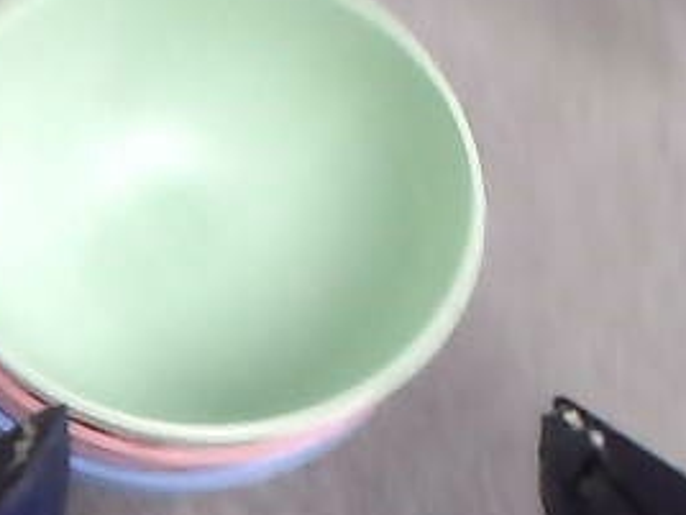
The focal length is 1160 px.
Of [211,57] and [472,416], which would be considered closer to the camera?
[211,57]

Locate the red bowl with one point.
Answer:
(159, 457)

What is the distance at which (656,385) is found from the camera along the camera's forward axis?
17.69 inches

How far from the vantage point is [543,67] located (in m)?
0.514

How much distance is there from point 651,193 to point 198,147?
0.208m

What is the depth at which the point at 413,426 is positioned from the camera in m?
0.413

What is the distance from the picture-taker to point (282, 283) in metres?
0.374

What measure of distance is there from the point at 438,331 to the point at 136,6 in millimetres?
140

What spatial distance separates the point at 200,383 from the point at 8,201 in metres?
0.081

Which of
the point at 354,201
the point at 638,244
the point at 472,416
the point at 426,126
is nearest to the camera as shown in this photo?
the point at 426,126

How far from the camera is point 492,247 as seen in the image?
460 mm

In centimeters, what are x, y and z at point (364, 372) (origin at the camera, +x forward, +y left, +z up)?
(30.6, -0.6, -3.0)

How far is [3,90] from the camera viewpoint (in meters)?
0.331

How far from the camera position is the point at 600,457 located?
0.322 ft

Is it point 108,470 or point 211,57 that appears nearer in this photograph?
point 108,470

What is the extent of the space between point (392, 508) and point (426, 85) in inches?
5.81

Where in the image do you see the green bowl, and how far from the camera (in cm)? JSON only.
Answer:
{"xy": [193, 183], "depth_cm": 39.4}

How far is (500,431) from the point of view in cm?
42.2

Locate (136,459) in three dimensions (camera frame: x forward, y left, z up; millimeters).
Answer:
(317, 56, -55)
